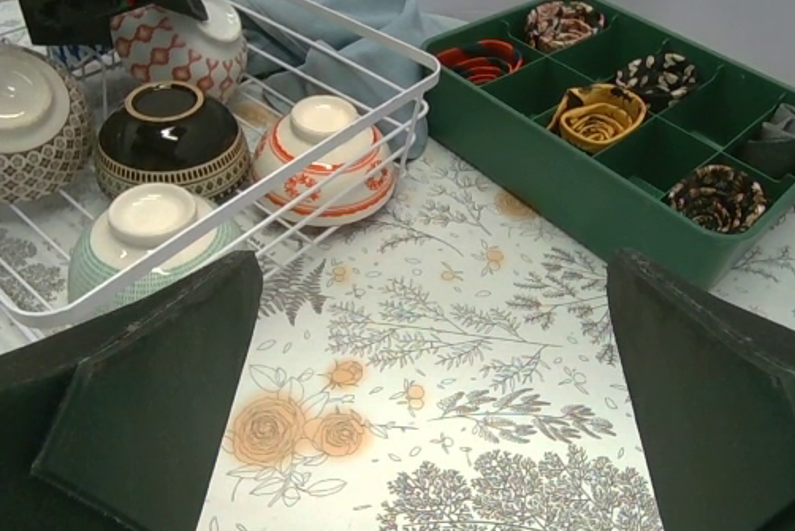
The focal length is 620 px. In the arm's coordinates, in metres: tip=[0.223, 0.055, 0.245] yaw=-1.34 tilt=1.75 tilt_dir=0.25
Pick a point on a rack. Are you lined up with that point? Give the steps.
Rack: at (51, 221)
Going straight down, the gripper lands: below the picture
Error right in the picture ≈ -0.270 m
Error up in the picture ≈ 0.231 m
Picture right, in the arm's axes = (cos(yaw), sin(yaw)) = (cos(-1.34), sin(-1.34)) = (0.229, -0.973)
Picture up, in the arm's axes = (-sin(yaw), cos(yaw)) = (0.973, 0.229)
Move = error right × picture right + error up × picture up = -0.270 × (0.229, -0.973) + 0.231 × (0.973, 0.229) = (0.163, 0.316) m
Goal = tip + move = (0.223, 0.055) + (0.163, 0.316) = (0.386, 0.371) m
Distance to move = √(0.163² + 0.316²) = 0.356 m
Lined up (within 0.02 m)? 0.356 ≥ 0.02, so no
